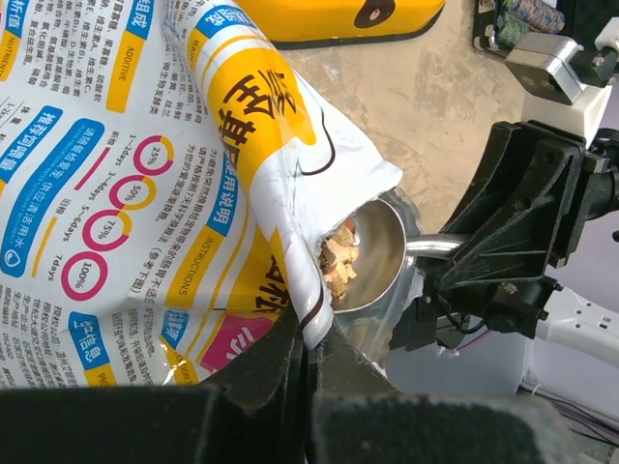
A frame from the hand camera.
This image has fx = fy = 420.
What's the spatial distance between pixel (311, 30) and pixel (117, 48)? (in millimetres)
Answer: Approximately 285 millimetres.
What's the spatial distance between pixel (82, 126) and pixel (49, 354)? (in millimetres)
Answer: Approximately 93 millimetres.
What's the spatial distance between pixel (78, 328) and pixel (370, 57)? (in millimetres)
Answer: Approximately 437 millimetres.
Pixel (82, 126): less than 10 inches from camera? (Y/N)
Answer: Y
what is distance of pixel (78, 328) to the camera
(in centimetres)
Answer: It's roughly 16.3 centimetres from the lens.
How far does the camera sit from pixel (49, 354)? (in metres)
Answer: The depth is 0.166 metres.
